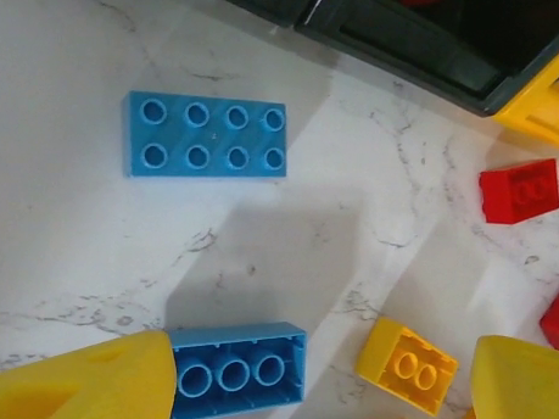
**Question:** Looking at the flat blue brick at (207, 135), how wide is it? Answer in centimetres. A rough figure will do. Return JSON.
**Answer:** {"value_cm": 3}

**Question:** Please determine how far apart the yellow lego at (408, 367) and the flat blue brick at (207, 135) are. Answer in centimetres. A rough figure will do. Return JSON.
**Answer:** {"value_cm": 15}

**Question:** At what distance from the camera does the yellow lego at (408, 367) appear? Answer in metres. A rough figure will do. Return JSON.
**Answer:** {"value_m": 0.24}

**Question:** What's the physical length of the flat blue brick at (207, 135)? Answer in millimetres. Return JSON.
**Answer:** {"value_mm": 63}

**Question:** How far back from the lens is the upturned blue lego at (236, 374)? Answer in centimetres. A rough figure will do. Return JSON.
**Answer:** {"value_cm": 20}

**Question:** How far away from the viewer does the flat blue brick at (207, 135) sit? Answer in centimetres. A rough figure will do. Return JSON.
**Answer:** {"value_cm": 19}

